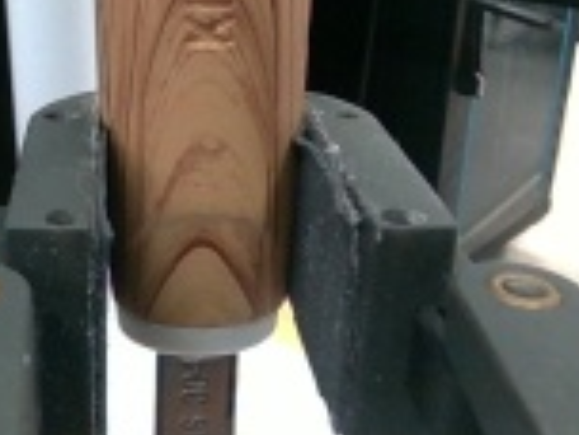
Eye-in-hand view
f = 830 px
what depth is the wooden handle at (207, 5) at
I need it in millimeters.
87 millimetres.
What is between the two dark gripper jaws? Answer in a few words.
A wood-grained handle
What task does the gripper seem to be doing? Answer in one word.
Grasping
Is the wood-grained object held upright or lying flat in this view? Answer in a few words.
Upright in this view
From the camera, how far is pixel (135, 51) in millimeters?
89 millimetres.
